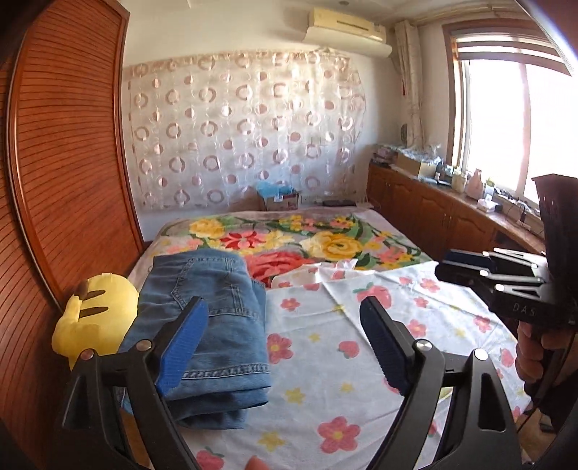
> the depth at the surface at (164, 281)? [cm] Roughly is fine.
30
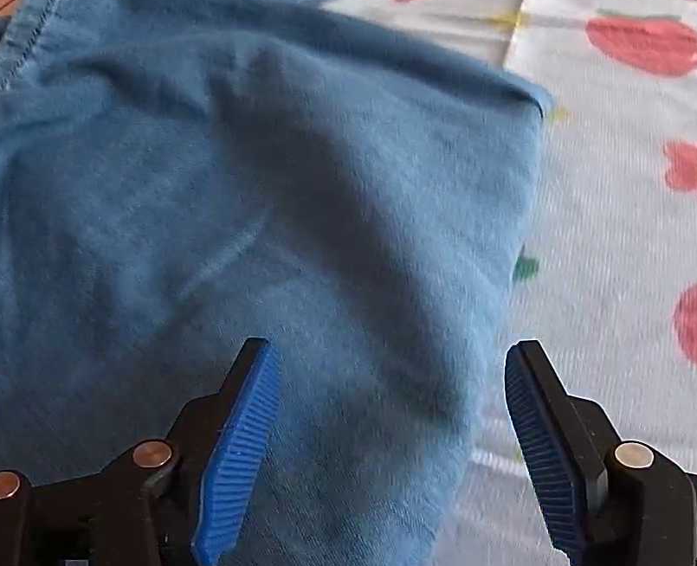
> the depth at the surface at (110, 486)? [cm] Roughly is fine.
7
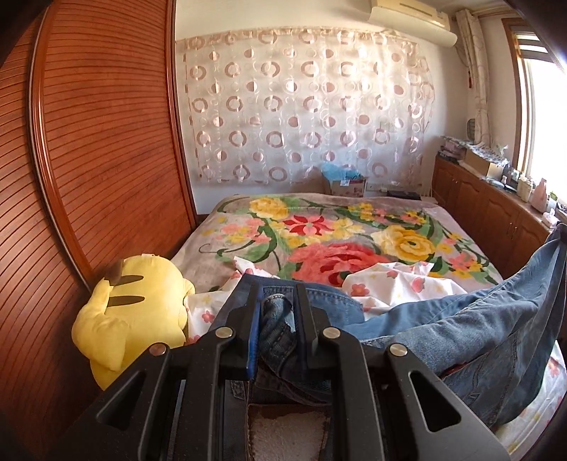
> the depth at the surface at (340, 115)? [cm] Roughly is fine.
155
